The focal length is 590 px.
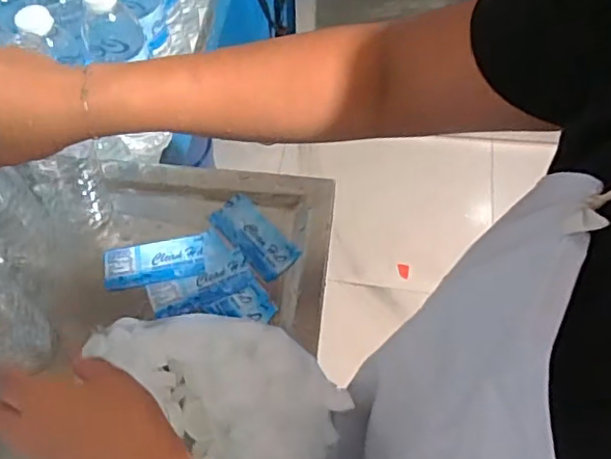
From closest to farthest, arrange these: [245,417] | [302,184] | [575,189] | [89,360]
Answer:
1. [575,189]
2. [89,360]
3. [245,417]
4. [302,184]

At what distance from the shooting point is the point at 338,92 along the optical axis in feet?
1.318

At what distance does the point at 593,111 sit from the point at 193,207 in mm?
402

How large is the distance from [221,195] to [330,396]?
9.96 inches

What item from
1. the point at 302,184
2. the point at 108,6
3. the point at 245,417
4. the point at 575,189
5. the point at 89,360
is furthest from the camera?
the point at 302,184

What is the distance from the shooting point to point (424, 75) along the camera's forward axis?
378 millimetres

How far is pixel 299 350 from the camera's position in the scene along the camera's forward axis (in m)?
0.473

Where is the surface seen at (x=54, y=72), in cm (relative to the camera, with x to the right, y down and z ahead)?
(-17.2, -10.6, 38.5)

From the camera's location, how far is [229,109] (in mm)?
404

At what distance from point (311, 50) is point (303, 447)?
27.9cm

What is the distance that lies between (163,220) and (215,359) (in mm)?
192

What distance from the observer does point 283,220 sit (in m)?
0.594

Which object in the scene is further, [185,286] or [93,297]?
[93,297]

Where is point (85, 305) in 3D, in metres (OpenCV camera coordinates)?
(-0.259, 0.090, 0.662)

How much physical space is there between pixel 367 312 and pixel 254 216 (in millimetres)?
964

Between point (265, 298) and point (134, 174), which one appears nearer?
point (265, 298)

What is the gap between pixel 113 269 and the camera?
0.566 meters

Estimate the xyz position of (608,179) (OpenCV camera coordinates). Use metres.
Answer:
(0.129, -0.021, 0.266)

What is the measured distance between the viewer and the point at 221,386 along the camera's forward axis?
435mm

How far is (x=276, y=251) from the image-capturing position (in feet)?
1.896

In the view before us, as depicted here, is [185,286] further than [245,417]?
Yes

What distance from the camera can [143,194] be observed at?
0.606m

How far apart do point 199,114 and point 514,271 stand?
9.04 inches
